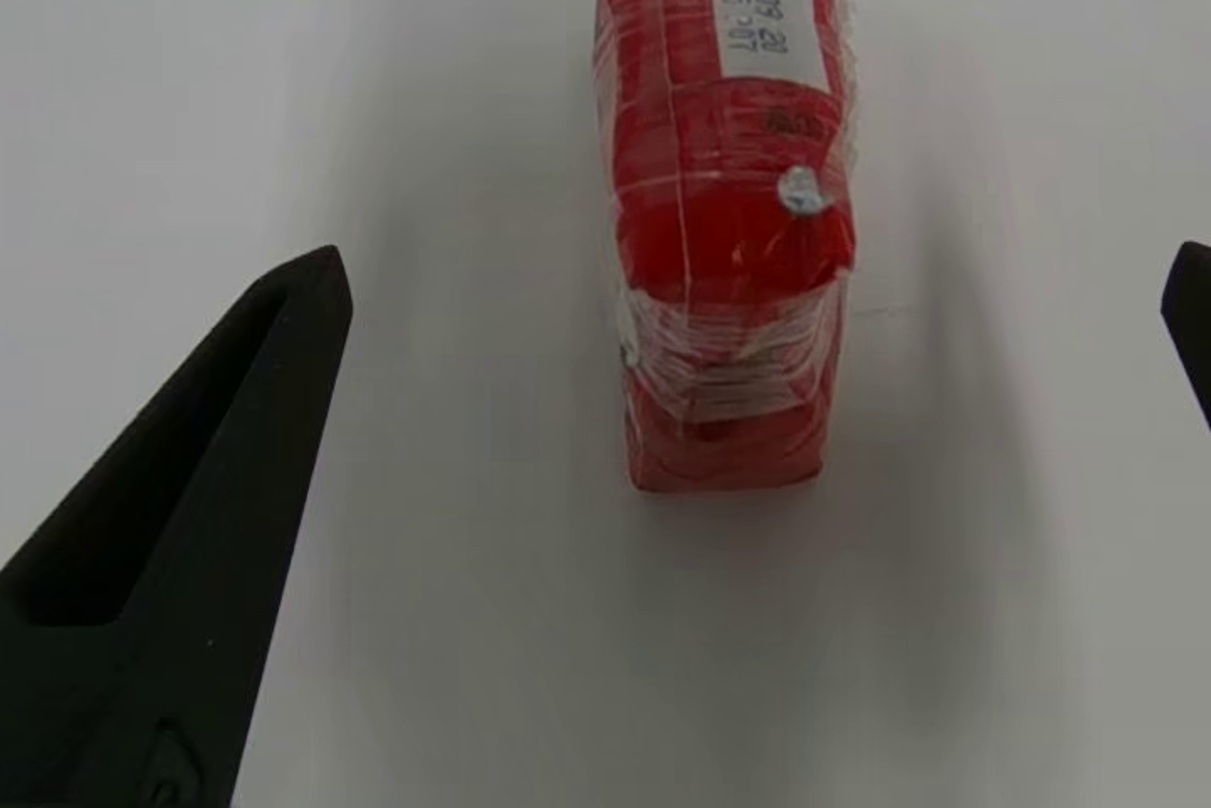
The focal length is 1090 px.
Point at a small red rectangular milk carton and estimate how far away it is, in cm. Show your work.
Position in the image: (721, 68)
Opposite edges: (614, 212), (851, 202)
Span in pixels = √((851 - 614)² + (212 - 202)²) = 237 px
Real span ≈ 2.5 cm
Distance from the camera = focal length × real span / span in pixels = 1090 × 2.5 / 237 = 11.5 cm
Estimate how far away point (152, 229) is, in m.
0.213
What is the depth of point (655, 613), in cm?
18.1
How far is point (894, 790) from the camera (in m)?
0.169
